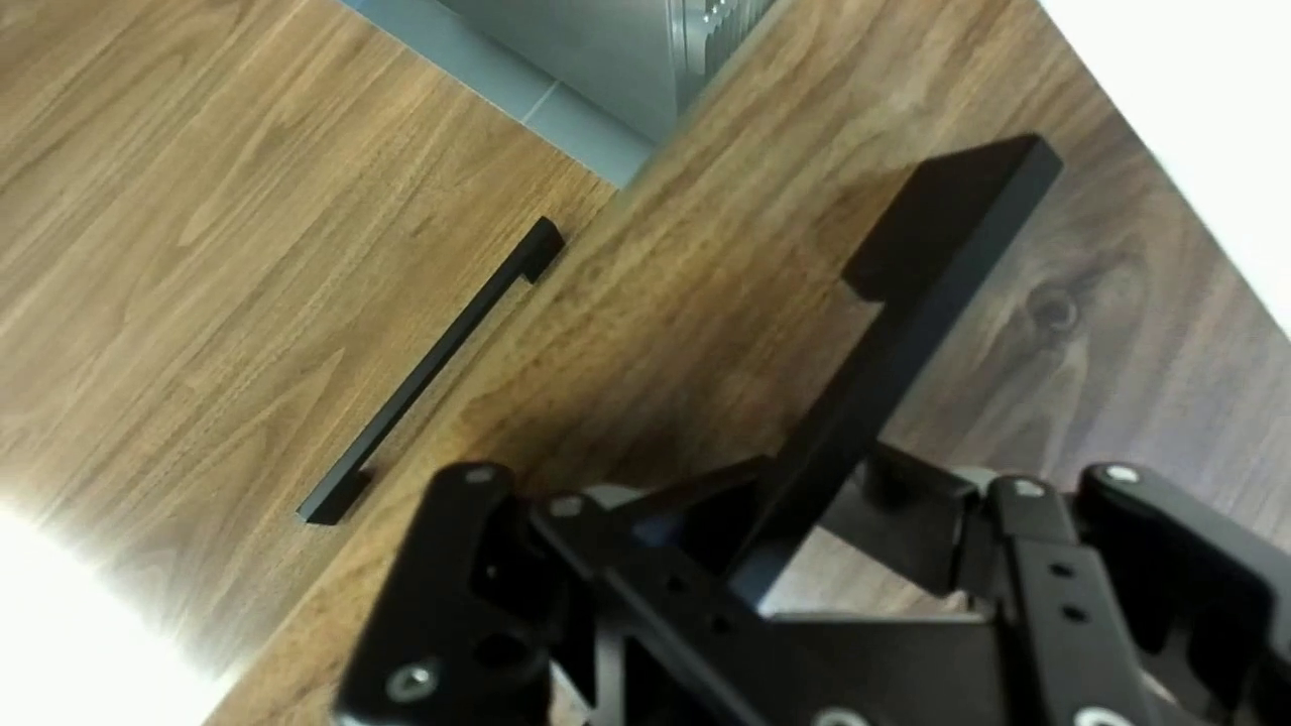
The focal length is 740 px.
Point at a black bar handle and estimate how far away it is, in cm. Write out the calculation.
Position in the image: (338, 490)
Edge pixels: (311, 522), (557, 228)
Span in the image = √((557 − 311)² + (522 − 228)²) = 383 px
Actual span ≈ 21.5 cm
Distance = focal length × actual span ÷ span in the image = 740 × 21.5 ÷ 383 = 41.5 cm
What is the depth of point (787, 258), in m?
0.15
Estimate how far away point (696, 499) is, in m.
0.12
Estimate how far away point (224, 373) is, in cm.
45.6
